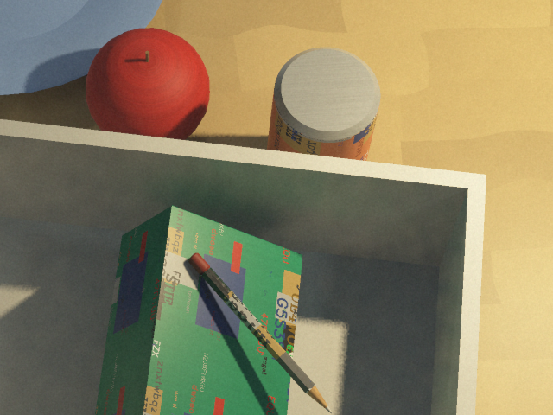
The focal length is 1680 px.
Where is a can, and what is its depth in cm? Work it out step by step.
Location: (324, 105)
Edges: (319, 154), (332, 47)
Apparent span = sqrt((332 - 319)**2 + (154 - 47)**2) = 108 px
Real span ~ 6.8 cm
Distance from the camera = focal length * real span / apparent span = 1680 * 6.8 / 108 = 105.8 cm
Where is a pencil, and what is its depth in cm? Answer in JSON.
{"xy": [257, 328], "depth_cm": 99.4}
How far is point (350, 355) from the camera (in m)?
1.086
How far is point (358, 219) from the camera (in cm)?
106.5
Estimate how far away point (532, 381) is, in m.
1.089
